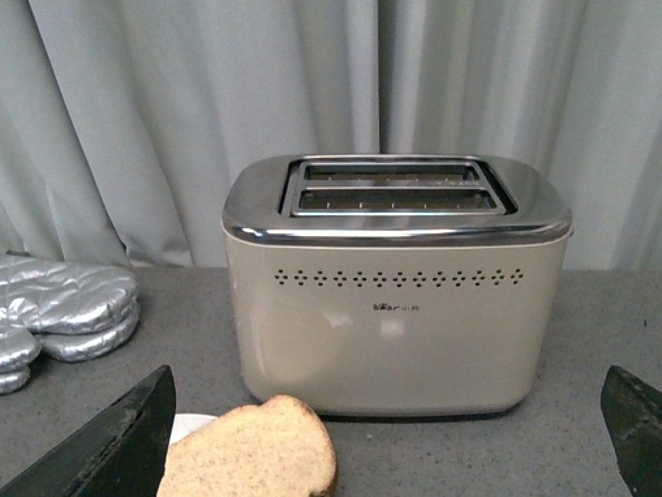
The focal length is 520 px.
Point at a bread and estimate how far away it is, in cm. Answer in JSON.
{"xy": [244, 479], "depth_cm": 35.5}
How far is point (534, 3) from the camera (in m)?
0.50
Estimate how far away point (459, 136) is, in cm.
62.0
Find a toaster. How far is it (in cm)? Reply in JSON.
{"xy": [394, 277], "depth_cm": 34.9}
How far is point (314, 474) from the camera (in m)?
0.35
